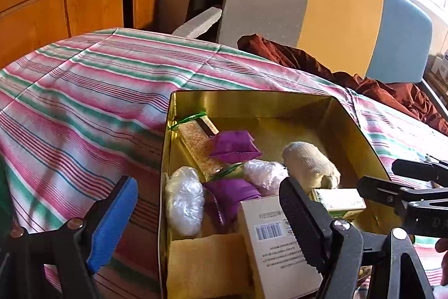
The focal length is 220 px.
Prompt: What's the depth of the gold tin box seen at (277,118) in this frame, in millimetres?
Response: Around 359 millimetres.

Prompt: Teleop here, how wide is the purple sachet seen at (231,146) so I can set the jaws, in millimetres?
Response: I'd put it at 46 millimetres.

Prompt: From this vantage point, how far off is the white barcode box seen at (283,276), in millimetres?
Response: I'd estimate 128 millimetres.

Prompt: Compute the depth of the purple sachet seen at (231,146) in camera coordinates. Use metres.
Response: Roughly 0.237 metres.

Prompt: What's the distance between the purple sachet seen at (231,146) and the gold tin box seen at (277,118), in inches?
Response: Straight line: 6.1 inches.

